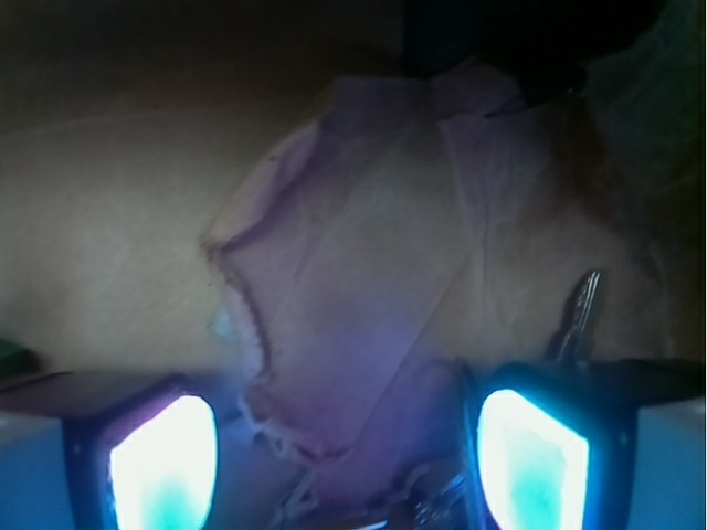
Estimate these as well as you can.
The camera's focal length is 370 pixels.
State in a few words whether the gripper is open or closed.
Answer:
Open.
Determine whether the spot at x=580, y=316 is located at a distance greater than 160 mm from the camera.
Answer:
No
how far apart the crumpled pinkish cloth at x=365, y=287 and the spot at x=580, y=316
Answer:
My estimate is 45 mm.
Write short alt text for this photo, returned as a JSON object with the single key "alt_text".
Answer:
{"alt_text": "Dim wrist-camera view of a wrinkled, pinkish, sheet-like material with ragged edges on a tan surface, with two brightly glowing gripper fingers at the bottom and a slim shiny metal object on the right."}
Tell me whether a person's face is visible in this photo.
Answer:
No, none is visible.
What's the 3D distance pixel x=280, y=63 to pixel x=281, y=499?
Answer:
roughly 90 mm
